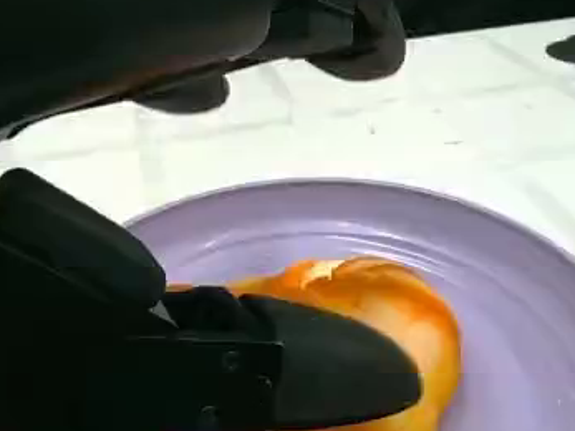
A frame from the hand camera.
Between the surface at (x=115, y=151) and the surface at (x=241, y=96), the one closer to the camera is the surface at (x=115, y=151).
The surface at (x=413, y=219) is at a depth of 284 mm.
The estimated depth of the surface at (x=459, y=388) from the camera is 220 mm.
